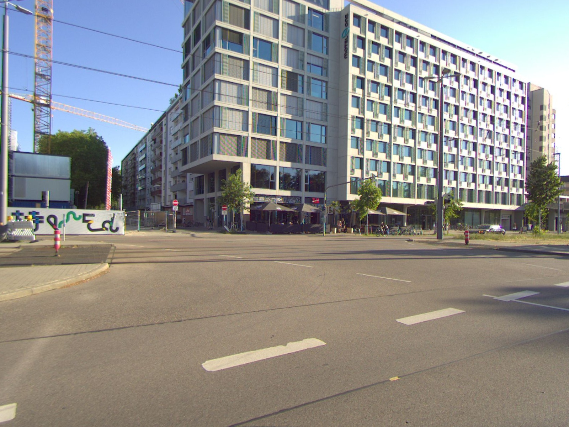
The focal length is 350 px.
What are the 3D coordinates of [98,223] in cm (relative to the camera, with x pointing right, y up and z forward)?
(-1586, -80, 2905)

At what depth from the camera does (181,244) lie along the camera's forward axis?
15532 mm

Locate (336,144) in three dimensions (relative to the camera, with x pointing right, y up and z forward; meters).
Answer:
(7.58, 9.67, 51.63)

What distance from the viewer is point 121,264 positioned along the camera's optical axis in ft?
29.2

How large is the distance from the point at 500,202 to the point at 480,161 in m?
9.96

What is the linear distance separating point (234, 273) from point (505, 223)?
8621 centimetres

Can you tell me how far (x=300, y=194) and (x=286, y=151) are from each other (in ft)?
19.5

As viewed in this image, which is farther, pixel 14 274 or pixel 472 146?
pixel 472 146

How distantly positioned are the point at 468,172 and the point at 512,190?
16455 mm

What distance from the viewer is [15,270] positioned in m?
6.78

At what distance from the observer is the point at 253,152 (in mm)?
44705

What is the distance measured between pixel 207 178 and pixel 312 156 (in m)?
17.4

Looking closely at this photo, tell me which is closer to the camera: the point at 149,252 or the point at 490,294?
the point at 490,294

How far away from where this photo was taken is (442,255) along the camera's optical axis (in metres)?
13.6

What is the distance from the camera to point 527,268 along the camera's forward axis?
10788 mm

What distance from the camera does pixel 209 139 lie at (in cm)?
4221

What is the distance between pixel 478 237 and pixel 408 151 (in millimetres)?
33925

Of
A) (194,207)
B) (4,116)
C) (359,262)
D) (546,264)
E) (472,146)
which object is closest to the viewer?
(359,262)

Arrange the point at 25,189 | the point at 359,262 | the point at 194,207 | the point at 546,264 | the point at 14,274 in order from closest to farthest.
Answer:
1. the point at 14,274
2. the point at 359,262
3. the point at 546,264
4. the point at 25,189
5. the point at 194,207

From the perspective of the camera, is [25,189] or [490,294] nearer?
[490,294]

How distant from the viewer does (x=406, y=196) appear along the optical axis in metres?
57.2

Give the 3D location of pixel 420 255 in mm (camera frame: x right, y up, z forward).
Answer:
(4999, -1495, 13177)

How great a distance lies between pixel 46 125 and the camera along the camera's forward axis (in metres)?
50.9
